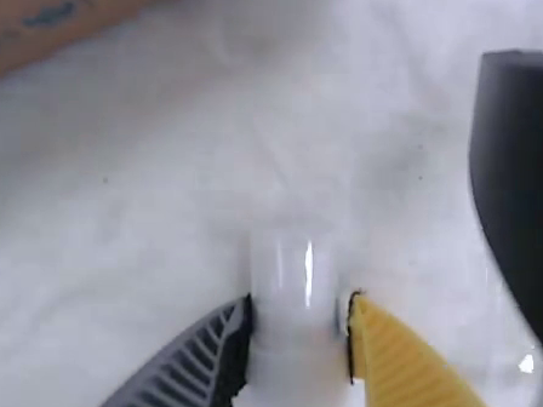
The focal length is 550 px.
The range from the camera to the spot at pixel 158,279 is 125 millimeters.
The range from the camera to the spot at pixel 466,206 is 126 millimeters.
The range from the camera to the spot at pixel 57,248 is 124 millimeters.
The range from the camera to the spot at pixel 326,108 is 123 millimeters.
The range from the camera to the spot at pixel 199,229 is 124 millimeters.
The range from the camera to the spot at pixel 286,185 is 124 millimeters.
